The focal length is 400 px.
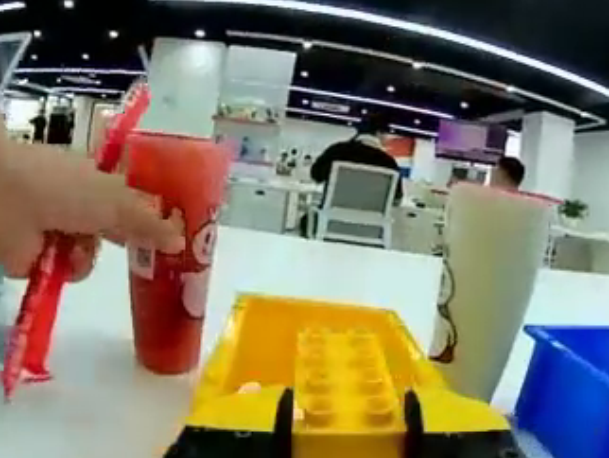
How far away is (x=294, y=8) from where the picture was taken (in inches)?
149.70

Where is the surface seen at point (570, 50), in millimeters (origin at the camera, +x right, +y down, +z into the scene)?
(2868, -1930, 3319)

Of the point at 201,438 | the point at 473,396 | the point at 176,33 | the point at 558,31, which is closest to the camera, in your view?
the point at 201,438

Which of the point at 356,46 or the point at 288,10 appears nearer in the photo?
the point at 288,10

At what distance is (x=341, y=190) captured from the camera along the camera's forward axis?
8.334 ft

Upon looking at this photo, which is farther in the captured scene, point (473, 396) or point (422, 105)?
point (422, 105)

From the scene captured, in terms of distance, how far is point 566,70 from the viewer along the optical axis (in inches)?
143.75

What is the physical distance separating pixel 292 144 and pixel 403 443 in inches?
219.92

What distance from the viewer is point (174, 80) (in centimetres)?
446.0

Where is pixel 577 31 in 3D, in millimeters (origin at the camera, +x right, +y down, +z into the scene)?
(2667, -1934, 2895)

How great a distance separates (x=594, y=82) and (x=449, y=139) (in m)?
2.518

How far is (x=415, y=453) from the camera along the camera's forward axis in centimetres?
8.3

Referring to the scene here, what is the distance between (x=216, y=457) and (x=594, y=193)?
6343 mm

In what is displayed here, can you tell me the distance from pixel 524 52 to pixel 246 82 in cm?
314.4

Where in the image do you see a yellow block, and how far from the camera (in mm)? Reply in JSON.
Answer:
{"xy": [345, 392], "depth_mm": 112}

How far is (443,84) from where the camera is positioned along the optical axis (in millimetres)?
5296

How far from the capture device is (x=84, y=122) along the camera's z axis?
4.738 metres

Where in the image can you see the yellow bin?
(250,354)

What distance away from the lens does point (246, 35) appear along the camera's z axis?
455.4cm
